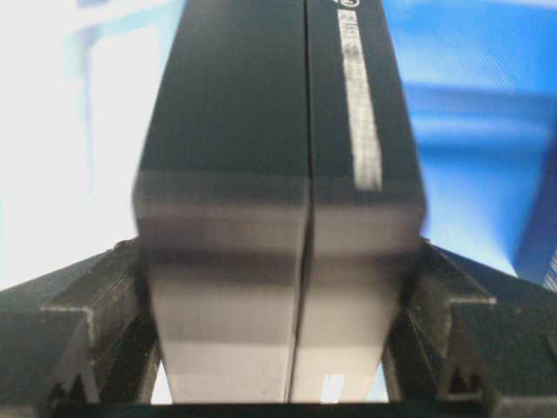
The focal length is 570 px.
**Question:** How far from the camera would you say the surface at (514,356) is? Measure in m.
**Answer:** ~0.079 meters

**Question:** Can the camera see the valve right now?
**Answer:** no

